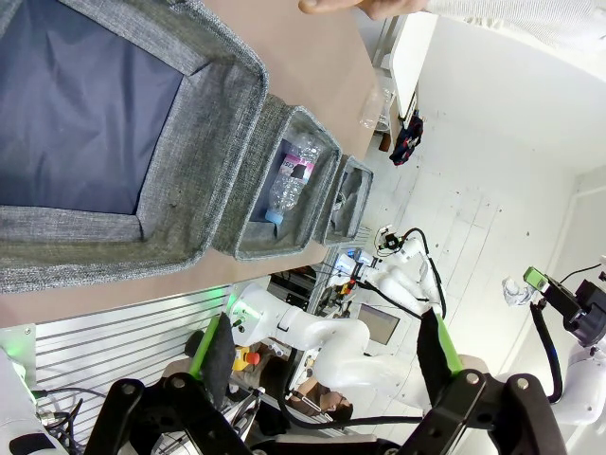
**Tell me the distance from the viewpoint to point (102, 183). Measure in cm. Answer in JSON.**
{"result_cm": 28.6}

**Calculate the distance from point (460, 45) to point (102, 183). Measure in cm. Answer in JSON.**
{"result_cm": 247.4}

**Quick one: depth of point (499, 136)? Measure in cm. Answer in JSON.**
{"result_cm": 325.5}

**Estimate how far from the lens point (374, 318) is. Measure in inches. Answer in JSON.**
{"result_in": 110.4}

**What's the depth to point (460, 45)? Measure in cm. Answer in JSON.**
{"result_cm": 199.0}

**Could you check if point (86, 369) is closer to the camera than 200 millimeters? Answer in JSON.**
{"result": false}

